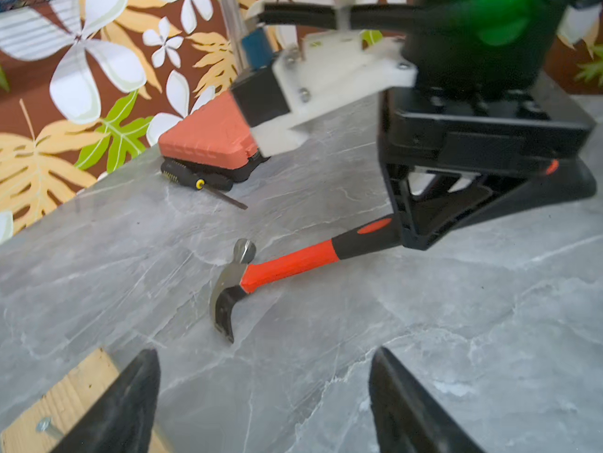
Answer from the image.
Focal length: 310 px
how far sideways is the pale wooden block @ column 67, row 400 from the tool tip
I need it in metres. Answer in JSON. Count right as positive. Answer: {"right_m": -0.141}
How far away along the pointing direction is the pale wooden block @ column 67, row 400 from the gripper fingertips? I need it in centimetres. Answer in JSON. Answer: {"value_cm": 7.5}
